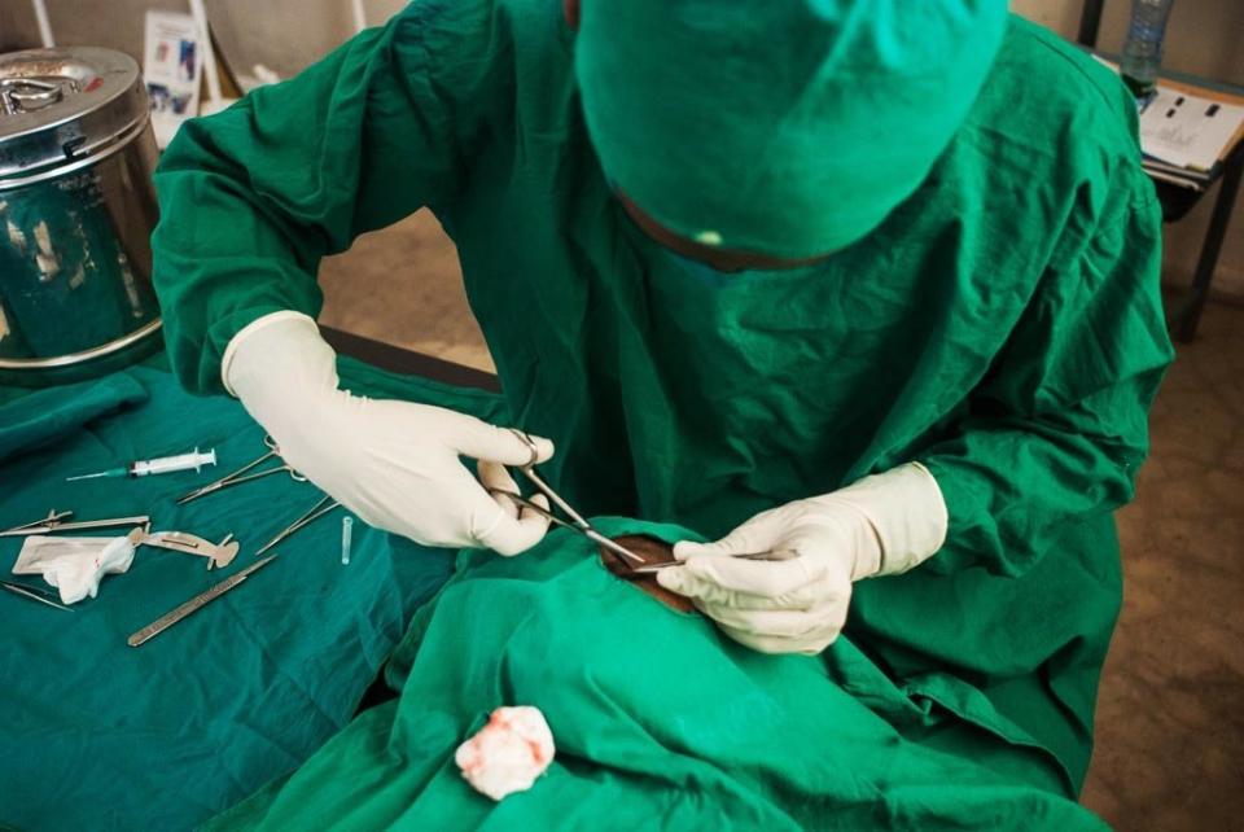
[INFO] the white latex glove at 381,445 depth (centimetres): 114
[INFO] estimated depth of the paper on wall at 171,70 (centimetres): 247
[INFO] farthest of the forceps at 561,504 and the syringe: syringe
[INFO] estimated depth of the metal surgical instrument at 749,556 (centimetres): 111
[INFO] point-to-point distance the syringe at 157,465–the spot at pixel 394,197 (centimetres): 48
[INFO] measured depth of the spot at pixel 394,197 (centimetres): 122
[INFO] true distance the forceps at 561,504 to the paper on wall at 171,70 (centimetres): 156
